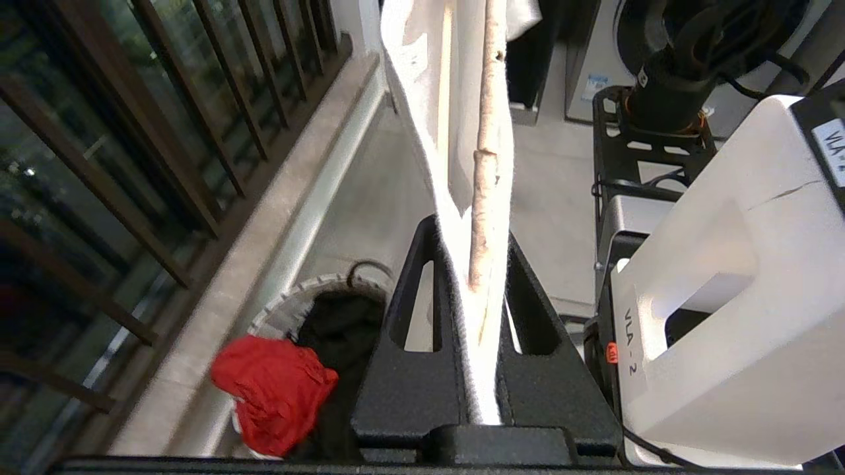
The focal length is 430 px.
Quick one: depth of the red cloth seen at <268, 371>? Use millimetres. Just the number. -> 702
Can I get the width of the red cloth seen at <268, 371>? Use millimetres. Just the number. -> 197
